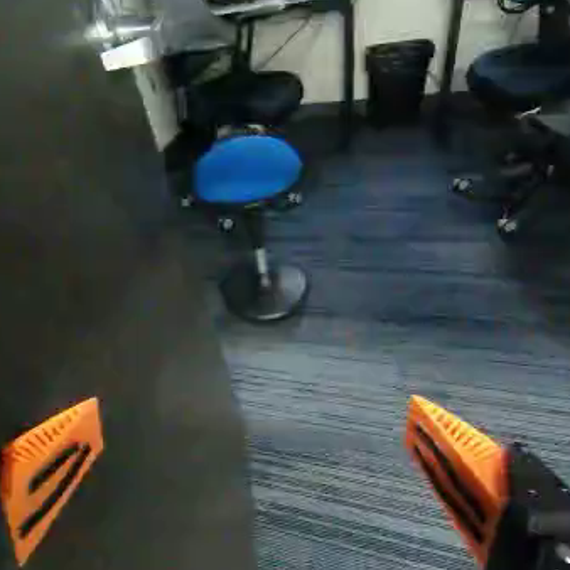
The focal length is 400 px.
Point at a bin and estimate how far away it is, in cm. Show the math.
Location: (397, 75)
Endpoints: (368, 82), (425, 82)
Apparent size = 425 - 368 = 57 px
True size ≈ 32.4 cm
Depth = focal length · true size / apparent size = 400 · 32.4 / 57 = 227.4 cm
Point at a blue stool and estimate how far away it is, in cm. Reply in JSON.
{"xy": [248, 167], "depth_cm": 113.7}
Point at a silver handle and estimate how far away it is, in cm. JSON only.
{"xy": [127, 39], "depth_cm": 33.0}
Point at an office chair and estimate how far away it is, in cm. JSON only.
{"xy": [537, 75], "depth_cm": 133.5}
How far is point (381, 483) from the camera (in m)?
1.012
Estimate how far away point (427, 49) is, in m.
2.248
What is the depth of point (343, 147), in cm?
238.5
